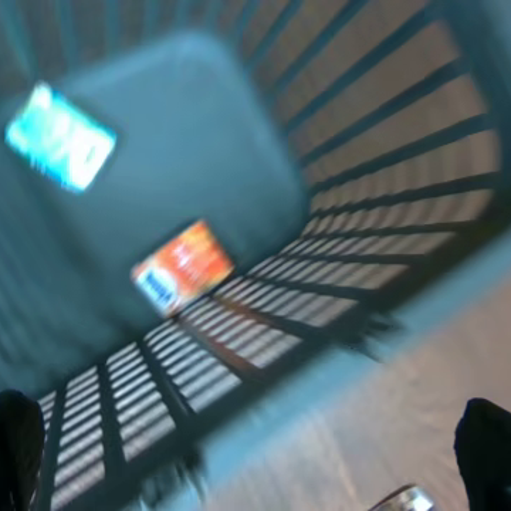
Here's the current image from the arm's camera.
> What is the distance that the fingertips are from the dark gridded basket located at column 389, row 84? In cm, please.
28.0 centimetres
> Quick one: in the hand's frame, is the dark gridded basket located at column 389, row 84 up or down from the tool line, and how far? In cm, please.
up 4.0 centimetres
